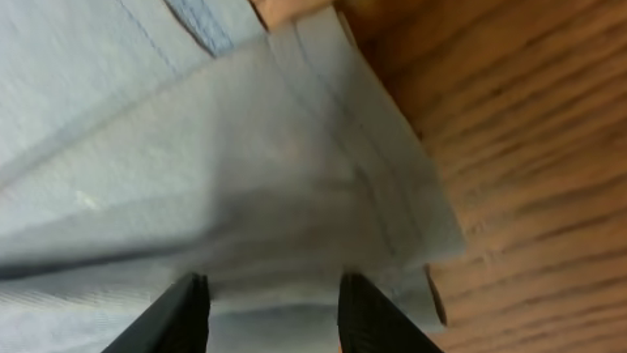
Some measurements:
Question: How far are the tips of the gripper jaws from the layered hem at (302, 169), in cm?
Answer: approx 3.2 cm

